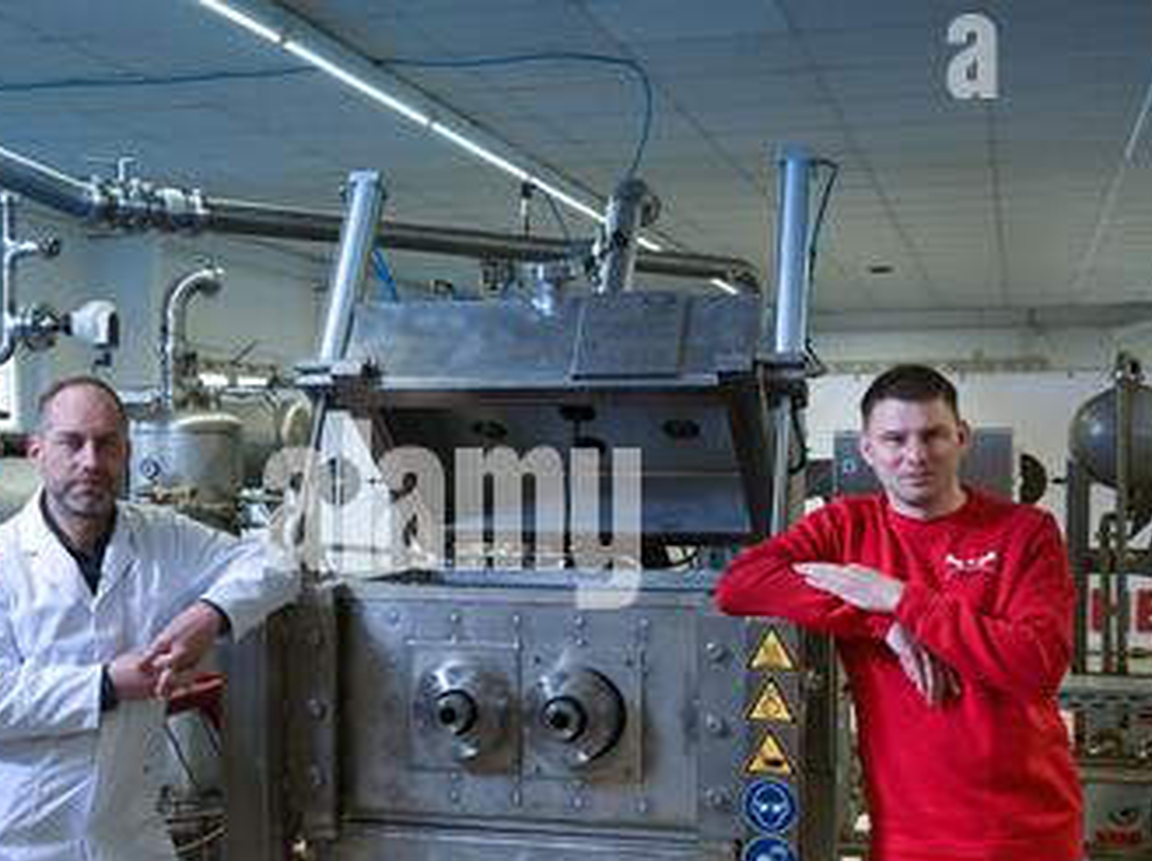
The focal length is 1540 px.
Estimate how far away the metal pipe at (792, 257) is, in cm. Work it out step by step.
Opposite edges: (796, 153), (789, 359)
Actual span ≈ 29.4 cm
Span in pixels = √((796 - 789)² + (359 - 153)²) = 206 px
Distance = focal length × actual span / span in pixels = 1540 × 29.4 / 206 = 219.8 cm
